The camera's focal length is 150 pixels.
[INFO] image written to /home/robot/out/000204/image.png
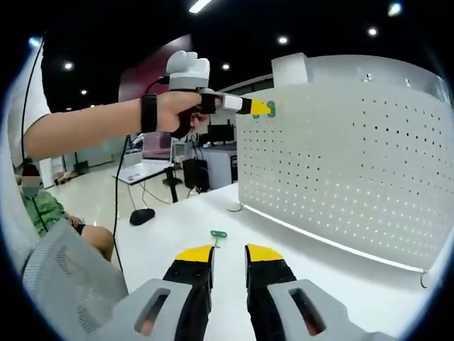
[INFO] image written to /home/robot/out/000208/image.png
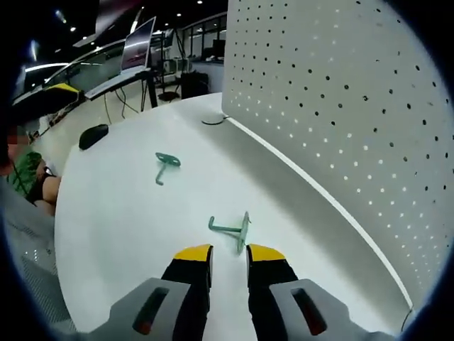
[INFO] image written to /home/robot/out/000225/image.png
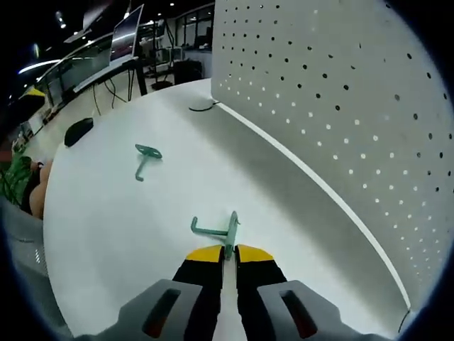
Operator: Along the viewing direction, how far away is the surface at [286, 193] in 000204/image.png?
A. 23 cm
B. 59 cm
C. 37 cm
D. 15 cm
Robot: C. 37 cm
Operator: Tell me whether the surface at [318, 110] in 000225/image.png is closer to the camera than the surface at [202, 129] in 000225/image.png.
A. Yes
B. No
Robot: A. Yes
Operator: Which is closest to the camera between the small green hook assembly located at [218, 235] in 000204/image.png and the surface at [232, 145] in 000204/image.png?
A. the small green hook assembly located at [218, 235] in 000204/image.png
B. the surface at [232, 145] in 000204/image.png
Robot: A. the small green hook assembly located at [218, 235] in 000204/image.png
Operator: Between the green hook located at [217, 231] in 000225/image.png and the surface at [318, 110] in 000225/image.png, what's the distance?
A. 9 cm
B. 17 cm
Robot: B. 17 cm
